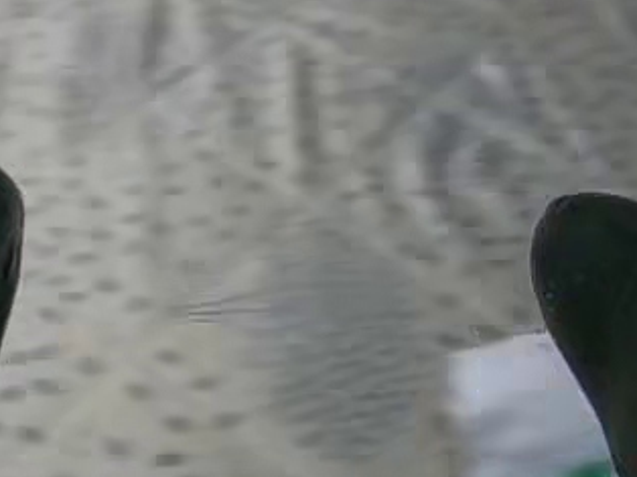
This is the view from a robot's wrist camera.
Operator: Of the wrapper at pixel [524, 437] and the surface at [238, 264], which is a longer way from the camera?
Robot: surface at [238, 264]
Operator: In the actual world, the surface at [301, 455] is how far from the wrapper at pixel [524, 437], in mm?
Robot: 72
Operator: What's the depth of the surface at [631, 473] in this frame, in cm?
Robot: 9.1
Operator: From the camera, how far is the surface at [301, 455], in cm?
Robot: 28.3
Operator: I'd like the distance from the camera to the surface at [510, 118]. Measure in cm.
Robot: 41.2
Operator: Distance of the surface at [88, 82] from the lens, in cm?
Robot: 39.4
